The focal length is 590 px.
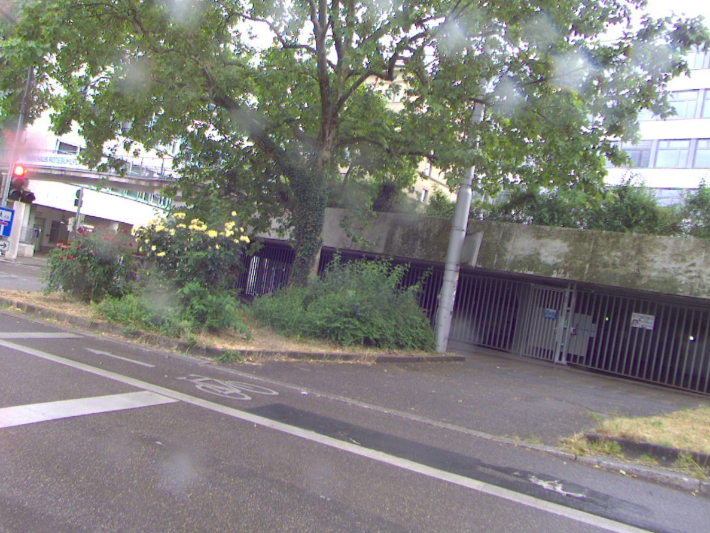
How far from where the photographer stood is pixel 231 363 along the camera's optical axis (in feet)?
30.3

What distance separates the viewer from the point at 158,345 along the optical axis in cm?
998

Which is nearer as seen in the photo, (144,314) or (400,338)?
(144,314)

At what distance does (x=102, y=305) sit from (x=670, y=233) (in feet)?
51.4

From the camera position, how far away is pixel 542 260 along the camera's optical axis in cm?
1888

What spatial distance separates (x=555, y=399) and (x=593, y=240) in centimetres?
840

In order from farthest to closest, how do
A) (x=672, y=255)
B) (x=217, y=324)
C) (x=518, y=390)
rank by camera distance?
(x=672, y=255), (x=518, y=390), (x=217, y=324)

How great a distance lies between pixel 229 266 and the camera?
11208 millimetres

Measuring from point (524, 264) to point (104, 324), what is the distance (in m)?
13.2

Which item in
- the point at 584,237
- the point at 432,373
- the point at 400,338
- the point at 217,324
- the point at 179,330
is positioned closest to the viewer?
the point at 179,330

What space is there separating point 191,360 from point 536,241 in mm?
13276

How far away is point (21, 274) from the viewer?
25.4m

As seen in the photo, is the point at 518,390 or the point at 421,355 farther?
the point at 421,355

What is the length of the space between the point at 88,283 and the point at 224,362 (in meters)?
5.64

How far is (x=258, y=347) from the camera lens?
421 inches

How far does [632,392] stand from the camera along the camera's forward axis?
46.8 feet

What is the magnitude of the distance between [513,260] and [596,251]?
2426 millimetres

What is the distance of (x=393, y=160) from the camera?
20.4 m

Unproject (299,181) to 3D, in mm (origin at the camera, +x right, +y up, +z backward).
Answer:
(-1537, 2241, -16215)

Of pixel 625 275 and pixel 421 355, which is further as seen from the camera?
pixel 625 275

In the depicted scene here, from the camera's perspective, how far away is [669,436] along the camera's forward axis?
7.46m

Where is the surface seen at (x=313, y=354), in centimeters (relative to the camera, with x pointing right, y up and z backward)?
(-80, -157, -1091)

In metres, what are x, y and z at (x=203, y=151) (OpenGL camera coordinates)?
(-5.12, 3.70, -19.53)
